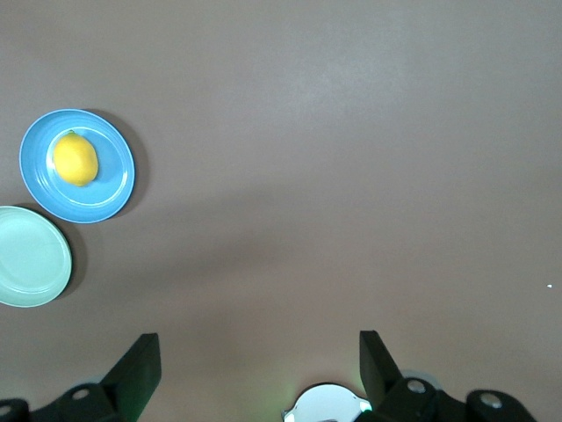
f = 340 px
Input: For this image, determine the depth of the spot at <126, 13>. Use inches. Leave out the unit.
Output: 21.7
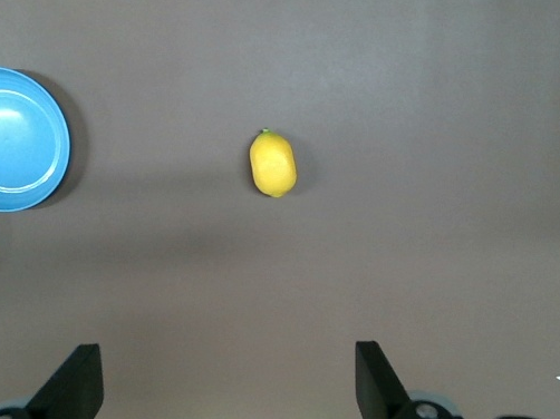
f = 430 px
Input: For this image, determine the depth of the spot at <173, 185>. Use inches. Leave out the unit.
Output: 24.1
